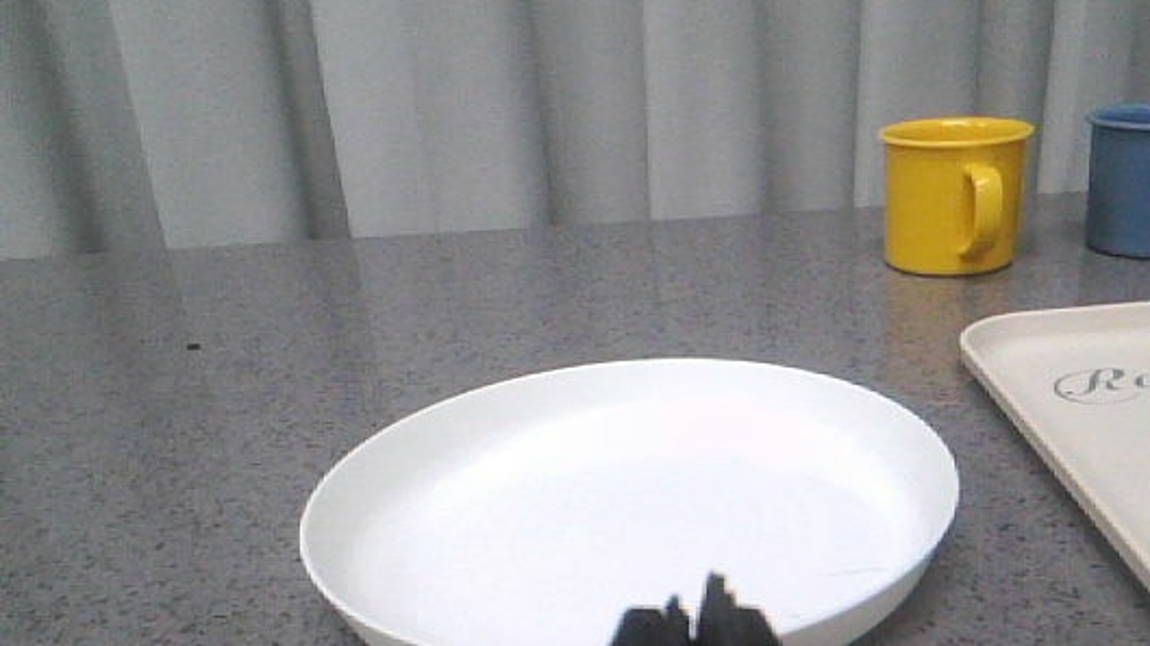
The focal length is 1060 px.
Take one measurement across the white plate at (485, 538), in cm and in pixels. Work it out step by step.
True span ≈ 17.4 cm
Opposite edges: (314, 578), (955, 471)
Span in pixels = √((955 − 314)² + (578 − 471)²) = 650 px
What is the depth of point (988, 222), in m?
0.519
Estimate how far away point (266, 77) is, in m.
0.670
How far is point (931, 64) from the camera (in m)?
0.683
